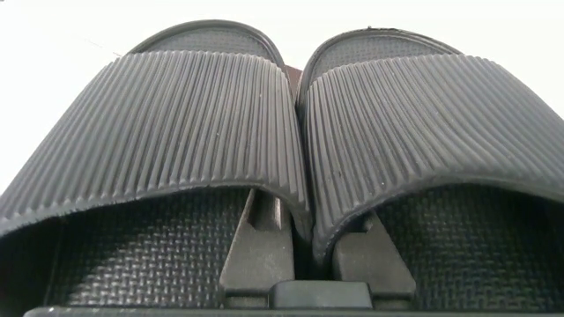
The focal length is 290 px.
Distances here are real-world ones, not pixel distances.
Determine the distance from the spot at pixel (434, 23) to the spot at pixel (172, 39). Tell me briefly.
28.2 centimetres or so.
Is the spot at pixel (495, 24) less than 51 centimetres away from where the picture was taken? True or false?
true
Distance from camera to the spot at pixel (445, 18): does it exceed 20 centimetres? True or false?
true
Estimate the distance from the camera to the spot at pixel (541, 33). Tell me briefly.
28.7 centimetres from the camera.
What's the z-distance of the spot at pixel (434, 23) from the camera? Answer in a sentence.
The depth is 30.3 centimetres.
I need to know which of the spot at pixel (290, 22) and the spot at pixel (172, 39) is farther from the camera. Answer in a sentence.
The spot at pixel (290, 22), it's more distant.
